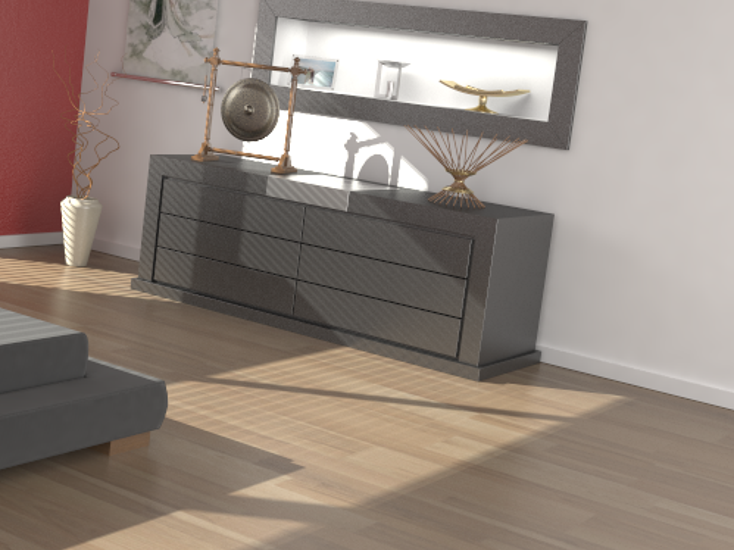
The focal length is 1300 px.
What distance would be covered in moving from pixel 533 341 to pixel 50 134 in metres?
2.75

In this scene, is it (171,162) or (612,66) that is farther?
(171,162)

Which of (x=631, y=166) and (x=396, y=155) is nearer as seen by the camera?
(x=631, y=166)

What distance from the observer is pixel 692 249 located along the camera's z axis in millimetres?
4998

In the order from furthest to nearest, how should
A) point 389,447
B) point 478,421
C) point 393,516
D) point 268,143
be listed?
point 268,143 → point 478,421 → point 389,447 → point 393,516

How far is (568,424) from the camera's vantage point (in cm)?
443

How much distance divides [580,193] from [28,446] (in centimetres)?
274

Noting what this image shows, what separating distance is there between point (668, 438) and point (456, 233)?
108 centimetres

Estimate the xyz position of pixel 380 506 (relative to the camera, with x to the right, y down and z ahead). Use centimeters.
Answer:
(3, 59, 338)

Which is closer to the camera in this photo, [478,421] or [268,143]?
[478,421]

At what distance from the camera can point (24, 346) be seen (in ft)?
10.9

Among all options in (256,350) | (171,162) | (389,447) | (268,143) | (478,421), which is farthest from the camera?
(268,143)

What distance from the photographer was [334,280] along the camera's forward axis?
5189 millimetres

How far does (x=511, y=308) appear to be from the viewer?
5.03 m

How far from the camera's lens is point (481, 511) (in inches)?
136

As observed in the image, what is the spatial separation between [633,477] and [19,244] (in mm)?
3628

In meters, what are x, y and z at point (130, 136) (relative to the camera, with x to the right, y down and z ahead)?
(-1.19, -0.70, 6.46)

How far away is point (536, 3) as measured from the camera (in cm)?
525

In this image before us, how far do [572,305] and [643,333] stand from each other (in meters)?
0.30

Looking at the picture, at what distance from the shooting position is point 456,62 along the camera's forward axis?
574 cm

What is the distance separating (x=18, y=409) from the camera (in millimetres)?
3150

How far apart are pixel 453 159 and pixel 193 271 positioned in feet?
3.96

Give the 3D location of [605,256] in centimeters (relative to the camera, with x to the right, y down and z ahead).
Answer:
(93, -7, 518)
